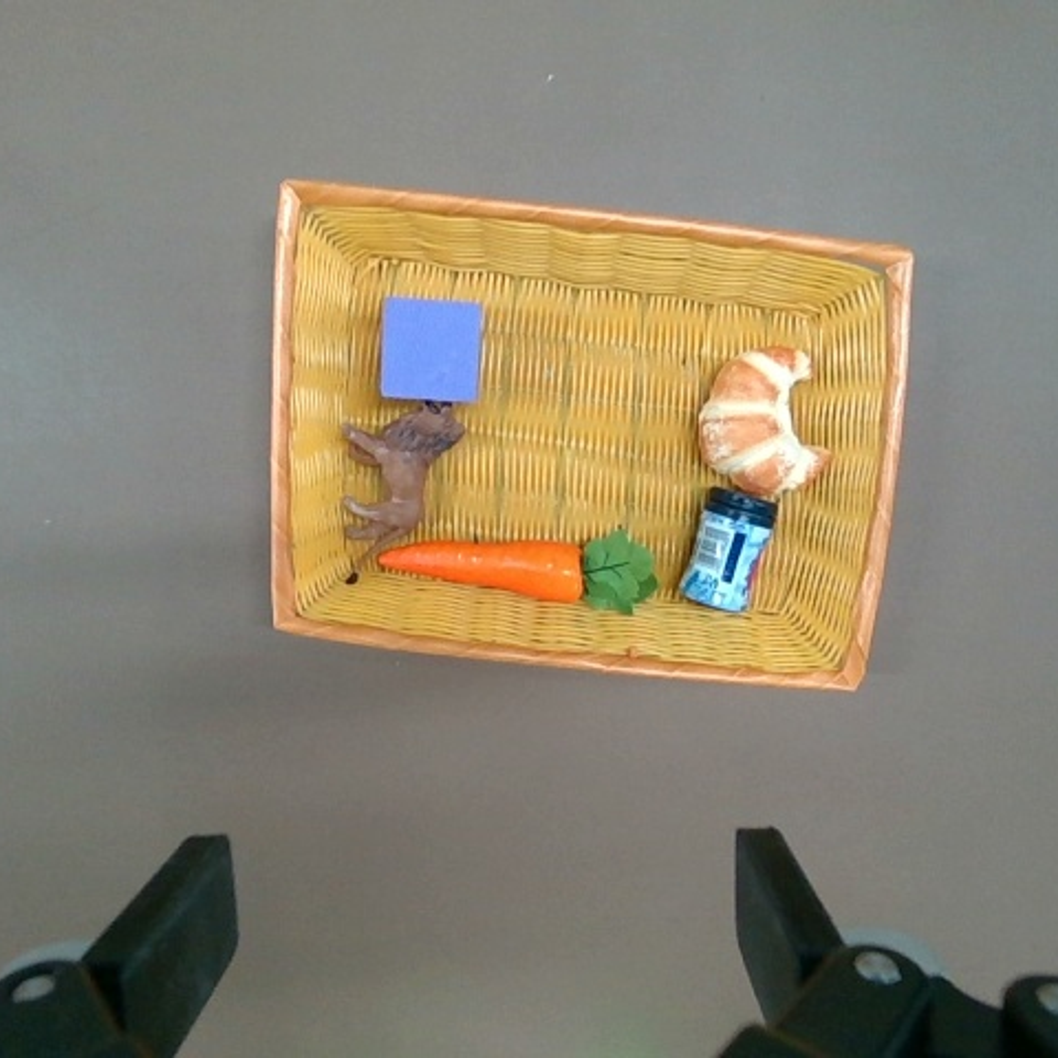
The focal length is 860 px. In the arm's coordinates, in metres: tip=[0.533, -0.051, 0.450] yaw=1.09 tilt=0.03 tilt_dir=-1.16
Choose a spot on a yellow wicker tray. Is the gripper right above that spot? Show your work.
Yellow wicker tray: pixel (594, 642)
Spot straight below the gripper: (536, 529)
Gap right in the picture ~ 0.038 m
Gap up in the picture ~ -0.070 m
Picture right, in the arm's axes = (cos(yaw), sin(yaw)) = (cos(1.09), sin(1.09)) = (0.462, 0.887)
Picture up, in the arm's axes = (-sin(yaw), cos(yaw)) = (-0.887, 0.462)
Move = gap right * picture right + gap up * picture up = 0.038 * (0.462, 0.887) + (-0.070) * (-0.887, 0.462) = (0.080, 0.001) m
New position = tip + move = (0.533, -0.051) + (0.080, 0.001) = (0.613, -0.050) m
Length of the move = sqrt(0.080**2 + 0.001**2) = 0.080 m
Lined up (within 0.02 m)? 0.080 >= 0.02, so no
